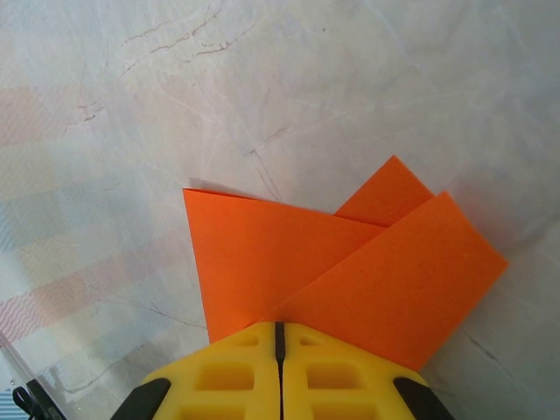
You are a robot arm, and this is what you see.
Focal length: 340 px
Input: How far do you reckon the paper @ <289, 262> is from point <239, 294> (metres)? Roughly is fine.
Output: ~0.02 metres
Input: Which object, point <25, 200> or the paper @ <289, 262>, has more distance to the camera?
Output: point <25, 200>
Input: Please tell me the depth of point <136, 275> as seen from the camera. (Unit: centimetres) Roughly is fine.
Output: ~14 centimetres
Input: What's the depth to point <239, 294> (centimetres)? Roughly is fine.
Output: ~10 centimetres
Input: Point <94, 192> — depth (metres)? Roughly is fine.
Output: ~0.14 metres
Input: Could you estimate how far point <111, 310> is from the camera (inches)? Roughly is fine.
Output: ~7 inches
